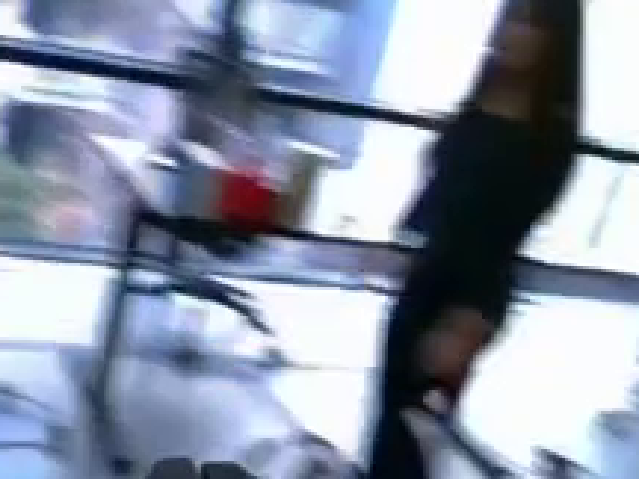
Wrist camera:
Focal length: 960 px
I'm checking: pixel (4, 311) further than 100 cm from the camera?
yes
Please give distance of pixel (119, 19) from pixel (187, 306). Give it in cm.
114 cm
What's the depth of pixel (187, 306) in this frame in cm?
381 cm
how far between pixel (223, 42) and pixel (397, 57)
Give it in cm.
78 cm
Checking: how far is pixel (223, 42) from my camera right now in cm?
388 cm
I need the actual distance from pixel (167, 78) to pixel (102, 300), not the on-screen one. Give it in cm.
92 cm
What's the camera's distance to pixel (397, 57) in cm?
424 cm
